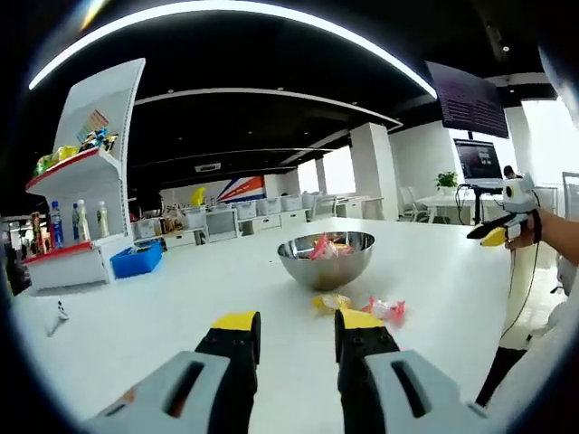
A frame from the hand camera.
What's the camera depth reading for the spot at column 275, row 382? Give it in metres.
~0.15 meters
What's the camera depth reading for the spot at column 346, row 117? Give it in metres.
~3.78 meters
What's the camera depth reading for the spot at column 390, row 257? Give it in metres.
~0.47 meters
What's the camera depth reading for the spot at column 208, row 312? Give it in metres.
~0.31 meters
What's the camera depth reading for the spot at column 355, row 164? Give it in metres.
~4.55 meters
